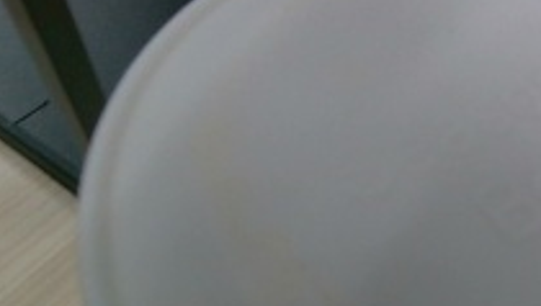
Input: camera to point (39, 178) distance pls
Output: 24.8 centimeters
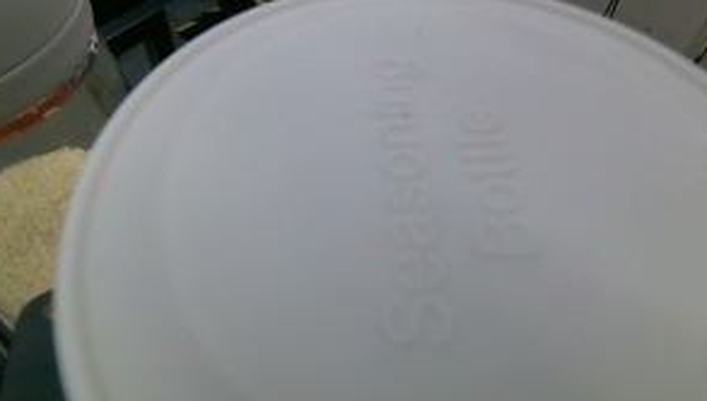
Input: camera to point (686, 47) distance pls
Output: 153.9 centimeters
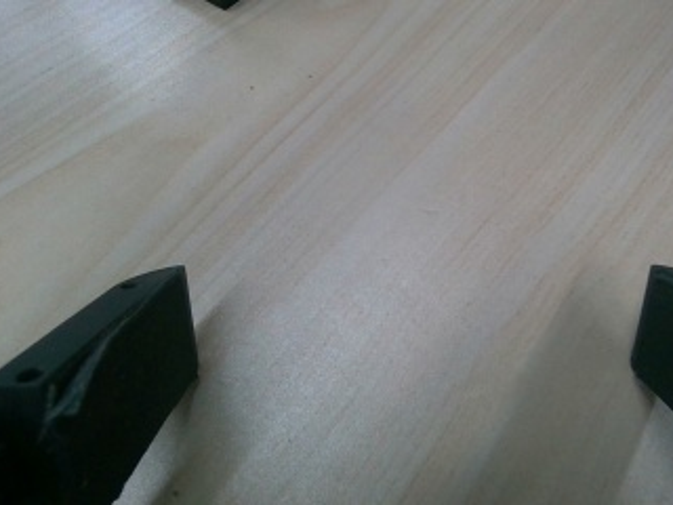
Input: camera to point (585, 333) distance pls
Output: 11.2 centimeters
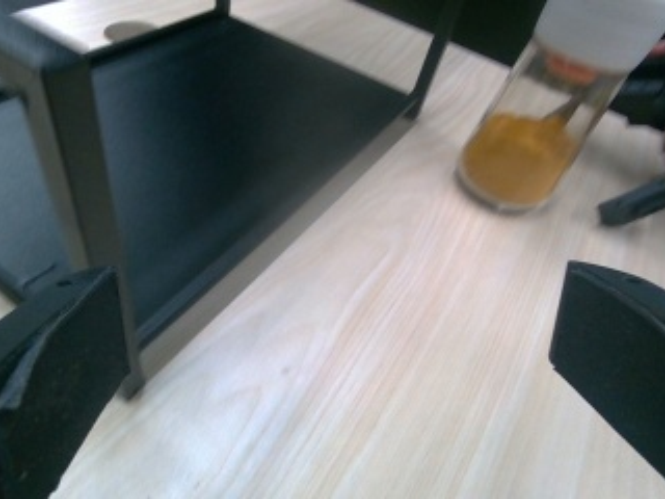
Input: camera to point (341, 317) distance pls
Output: 21.1 centimeters
